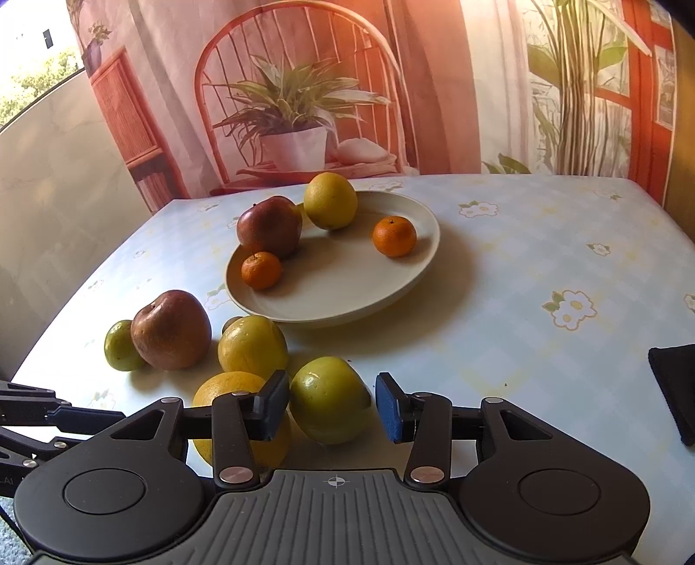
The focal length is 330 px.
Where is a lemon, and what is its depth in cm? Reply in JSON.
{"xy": [329, 197], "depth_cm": 30.4}
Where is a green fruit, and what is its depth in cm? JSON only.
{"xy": [121, 353], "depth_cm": 23.9}
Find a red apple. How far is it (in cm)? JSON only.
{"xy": [170, 332], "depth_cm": 21.6}
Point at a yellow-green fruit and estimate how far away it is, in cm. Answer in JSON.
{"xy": [329, 397], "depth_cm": 12.9}
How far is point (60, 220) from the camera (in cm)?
76.3
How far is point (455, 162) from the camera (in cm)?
48.8
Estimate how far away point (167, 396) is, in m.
0.231
